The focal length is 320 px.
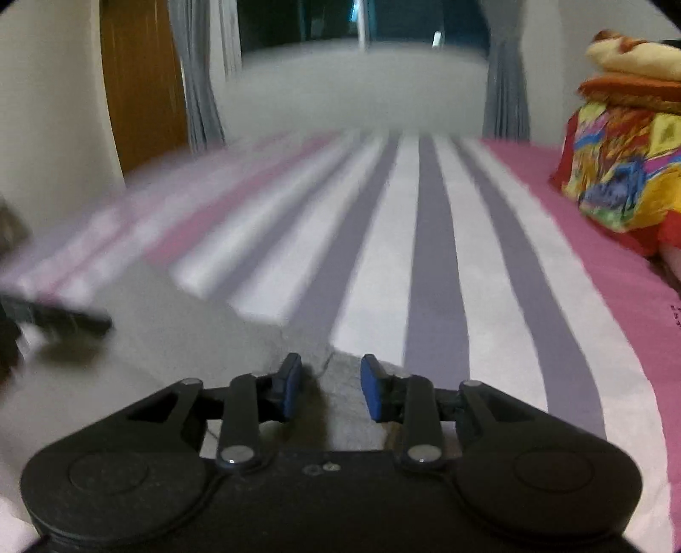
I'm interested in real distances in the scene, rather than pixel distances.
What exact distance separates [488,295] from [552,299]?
0.068 meters

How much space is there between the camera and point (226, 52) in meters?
1.440

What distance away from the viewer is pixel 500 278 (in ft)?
0.897

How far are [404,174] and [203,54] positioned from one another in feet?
5.775

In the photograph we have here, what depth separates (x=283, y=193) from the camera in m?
0.486

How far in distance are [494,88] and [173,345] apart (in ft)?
6.115

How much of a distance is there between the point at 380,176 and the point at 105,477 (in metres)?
0.561

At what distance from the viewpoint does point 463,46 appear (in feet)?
4.214

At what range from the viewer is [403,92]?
4.908ft

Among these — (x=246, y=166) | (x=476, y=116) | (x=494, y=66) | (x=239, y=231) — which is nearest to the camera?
(x=239, y=231)

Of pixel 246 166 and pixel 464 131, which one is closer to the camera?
pixel 246 166

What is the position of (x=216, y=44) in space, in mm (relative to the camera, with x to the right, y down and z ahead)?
(-776, -1538, 1395)

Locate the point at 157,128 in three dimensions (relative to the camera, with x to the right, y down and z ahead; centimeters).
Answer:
(-129.2, -114.7, 172.9)

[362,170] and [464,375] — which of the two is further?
[362,170]

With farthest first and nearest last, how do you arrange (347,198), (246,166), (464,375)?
(246,166), (347,198), (464,375)

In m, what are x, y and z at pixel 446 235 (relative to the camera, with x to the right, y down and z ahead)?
(0.122, -0.062, 0.341)

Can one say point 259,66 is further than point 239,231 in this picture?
Yes

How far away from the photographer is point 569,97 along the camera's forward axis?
1.196 meters

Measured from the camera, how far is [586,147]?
0.454 m

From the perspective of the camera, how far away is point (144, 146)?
181.3cm

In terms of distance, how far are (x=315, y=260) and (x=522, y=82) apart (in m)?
1.784

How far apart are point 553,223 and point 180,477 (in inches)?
19.18

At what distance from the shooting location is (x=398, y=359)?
0.672ft
